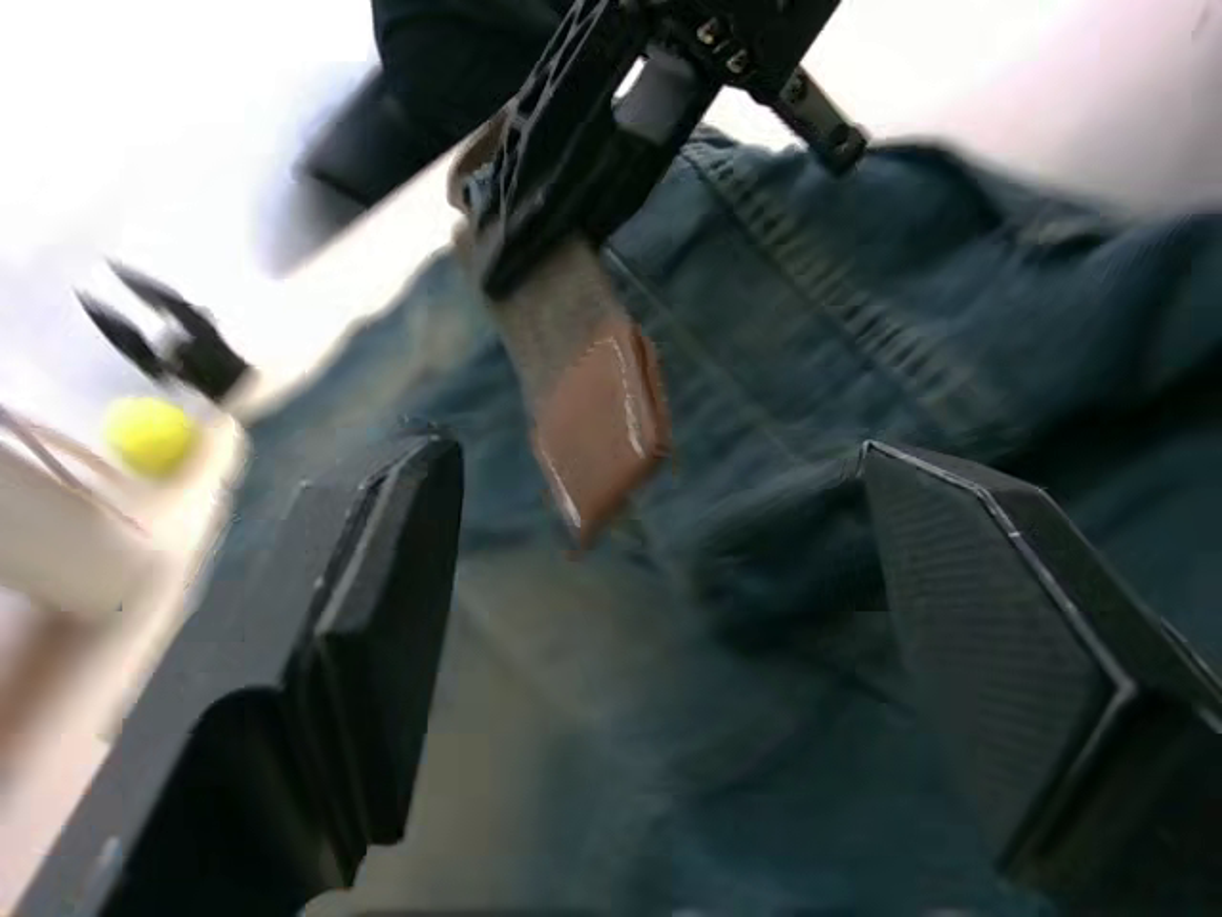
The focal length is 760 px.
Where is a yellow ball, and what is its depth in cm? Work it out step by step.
Pixel: (149, 430)
Edges: (127, 463), (167, 403)
Span in the image = sqrt((167 - 127)^2 + (463 - 403)^2) = 72 px
Actual span ≈ 6.0 cm
Distance = focal length * actual span / span in the image = 760 * 6.0 / 72 = 63.3 cm
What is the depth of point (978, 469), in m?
0.083
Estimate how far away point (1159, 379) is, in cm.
15.1
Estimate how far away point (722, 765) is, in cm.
16.0
